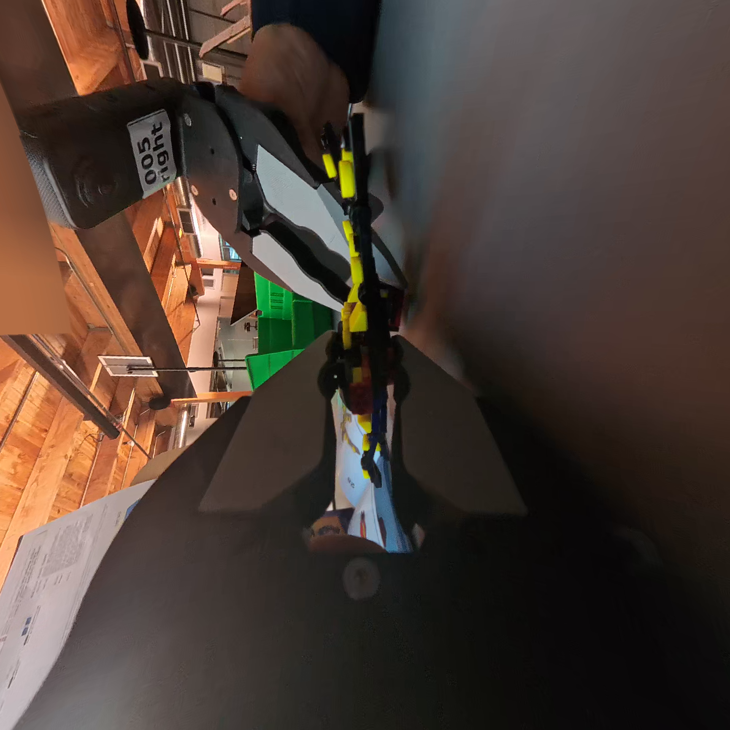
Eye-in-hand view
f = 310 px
### Tell me the distance from the viewpoint to pixel (x=245, y=133). Measure in inches. Round it. Tell me briefly.
Approximately 6 in.

### Could you estimate how far pixel (x=560, y=72) is from the camera? Measure in inches. Round it. Tell me briefly.
3 in from the camera.

### Of the spider @ (x=355, y=316) and pixel (x=240, y=417), which is a longer way from the camera? Tell me briefly.
The spider @ (x=355, y=316).

### quick q: pixel (x=364, y=267) farther from cam than the printed sheet @ (x=59, y=573)? Write 1 for yes and 0 for no.
0

### What's the spatial distance between pixel (x=560, y=72) and pixel (x=364, y=267)? Measure in inches. Round it. Tell me briefly.
That's roughly 3 in.

### Which is nearer to us in this shot, pixel (x=265, y=40) or pixel (x=529, y=367)? Tell me briefly.
The nearer one is pixel (x=529, y=367).

### Give the depth of pixel (x=544, y=279) relative to the camera. Measure in inches. Round it. Tell me briefly.
That's 3 in.

